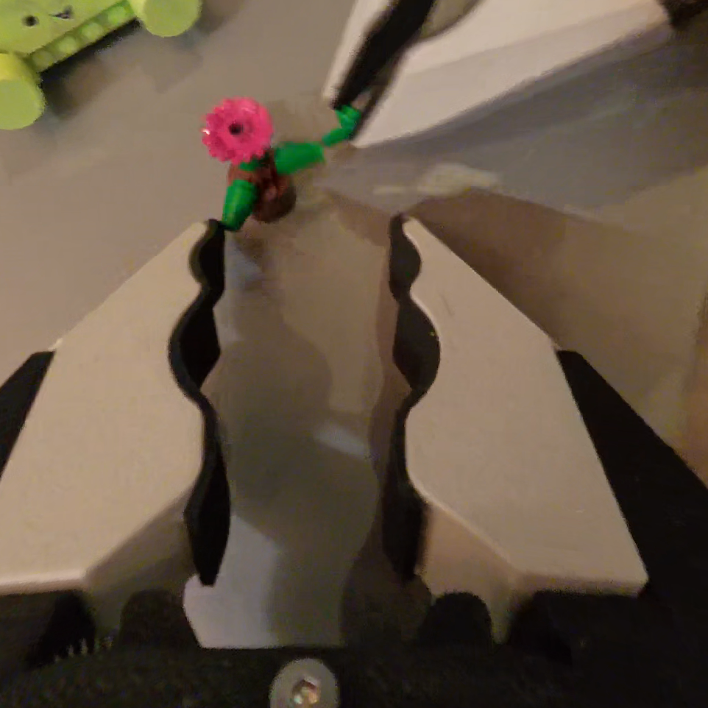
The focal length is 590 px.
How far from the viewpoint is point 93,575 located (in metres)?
0.064

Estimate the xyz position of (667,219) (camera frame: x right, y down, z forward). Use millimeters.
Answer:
(77, -35, 150)

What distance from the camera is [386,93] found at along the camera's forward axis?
117 mm

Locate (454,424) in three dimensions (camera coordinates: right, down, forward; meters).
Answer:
(0.013, 0.009, 0.084)

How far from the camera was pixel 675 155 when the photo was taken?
15.2 centimetres

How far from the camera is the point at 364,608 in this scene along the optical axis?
14.3 centimetres

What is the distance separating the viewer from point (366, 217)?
0.501 ft

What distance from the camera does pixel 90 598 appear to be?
6.4cm

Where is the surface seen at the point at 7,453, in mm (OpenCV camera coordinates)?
(-45, 12, 76)

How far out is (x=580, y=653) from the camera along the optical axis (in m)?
0.062

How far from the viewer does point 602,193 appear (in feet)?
0.497

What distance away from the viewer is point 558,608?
0.066 metres

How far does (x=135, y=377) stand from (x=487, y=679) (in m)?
0.060
